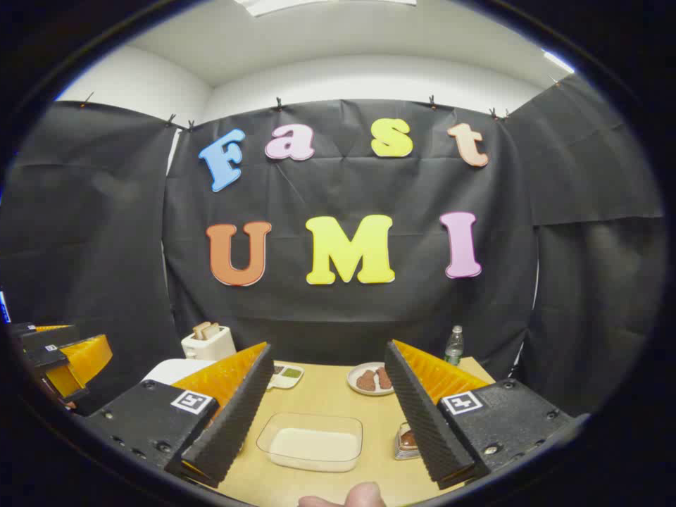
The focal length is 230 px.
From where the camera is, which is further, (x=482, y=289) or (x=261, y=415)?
(x=482, y=289)

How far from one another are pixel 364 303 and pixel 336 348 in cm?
24.8

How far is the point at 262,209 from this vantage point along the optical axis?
0.956 metres

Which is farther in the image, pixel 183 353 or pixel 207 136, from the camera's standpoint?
pixel 207 136

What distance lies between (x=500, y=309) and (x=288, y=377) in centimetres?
97.5

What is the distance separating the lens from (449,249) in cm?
89.0

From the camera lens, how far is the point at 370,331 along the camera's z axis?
0.882 metres

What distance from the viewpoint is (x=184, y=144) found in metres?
0.826

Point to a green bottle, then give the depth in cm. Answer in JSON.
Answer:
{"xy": [453, 345], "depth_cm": 61.5}

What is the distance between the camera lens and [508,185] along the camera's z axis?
2.857ft

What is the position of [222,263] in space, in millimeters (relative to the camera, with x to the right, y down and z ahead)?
(-521, 47, 927)

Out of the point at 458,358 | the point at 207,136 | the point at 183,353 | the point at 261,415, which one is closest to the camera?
the point at 261,415

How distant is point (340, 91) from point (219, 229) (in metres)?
1.169

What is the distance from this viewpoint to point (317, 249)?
0.954 m

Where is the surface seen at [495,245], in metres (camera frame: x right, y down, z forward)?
(0.731, -0.047, 0.866)

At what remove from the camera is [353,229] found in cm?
95.6

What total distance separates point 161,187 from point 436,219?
4.223 ft

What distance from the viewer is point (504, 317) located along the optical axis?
825 millimetres
